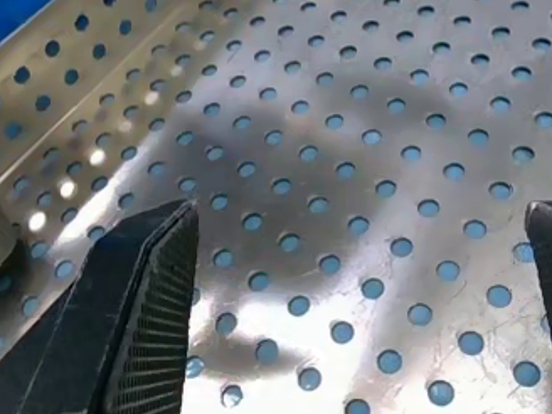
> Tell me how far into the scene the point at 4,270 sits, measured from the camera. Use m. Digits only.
0.225
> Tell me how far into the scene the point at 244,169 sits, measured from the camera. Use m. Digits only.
0.227
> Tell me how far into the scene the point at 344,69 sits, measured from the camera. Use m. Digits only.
0.240
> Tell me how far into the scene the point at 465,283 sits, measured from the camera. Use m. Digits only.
0.183
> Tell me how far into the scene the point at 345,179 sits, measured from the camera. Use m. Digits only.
0.212
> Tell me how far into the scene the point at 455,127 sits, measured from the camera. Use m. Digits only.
0.214
